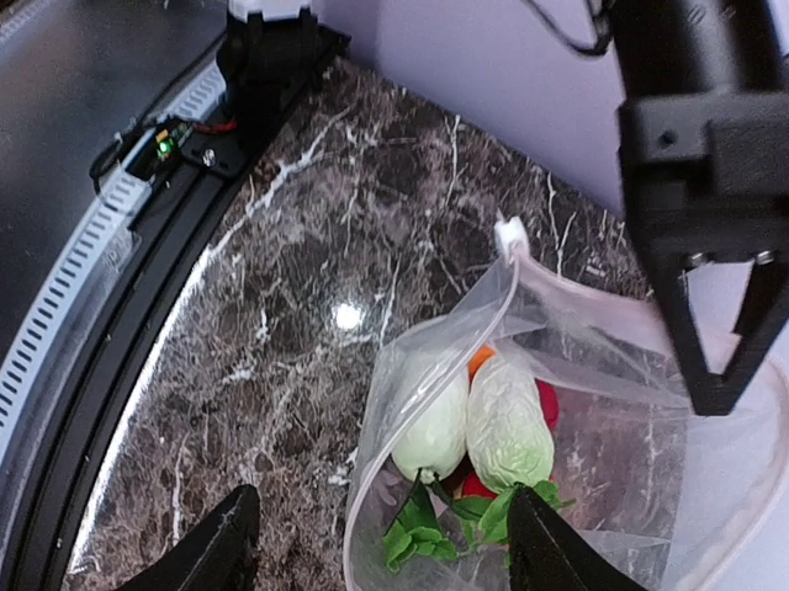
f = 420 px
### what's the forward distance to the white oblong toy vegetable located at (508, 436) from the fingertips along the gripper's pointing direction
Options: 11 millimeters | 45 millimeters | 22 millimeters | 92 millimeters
92 millimeters

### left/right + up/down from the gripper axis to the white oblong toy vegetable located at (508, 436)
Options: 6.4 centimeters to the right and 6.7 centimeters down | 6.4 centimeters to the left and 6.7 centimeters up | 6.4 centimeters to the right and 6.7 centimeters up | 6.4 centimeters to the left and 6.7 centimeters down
6.4 centimeters to the right and 6.7 centimeters down

